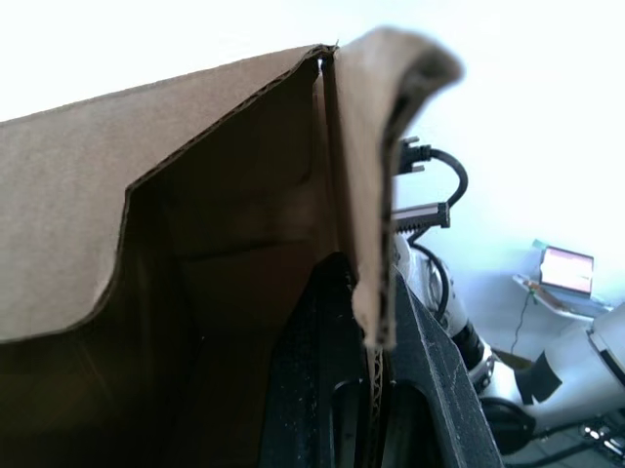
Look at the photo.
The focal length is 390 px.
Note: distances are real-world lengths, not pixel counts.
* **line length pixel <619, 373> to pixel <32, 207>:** 14.8 inches
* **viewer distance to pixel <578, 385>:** 12.1 inches
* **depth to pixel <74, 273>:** 2.1 inches
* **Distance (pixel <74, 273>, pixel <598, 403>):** 15.2 inches
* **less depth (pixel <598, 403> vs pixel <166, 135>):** pixel <166, 135>
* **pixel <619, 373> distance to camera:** 11.3 inches
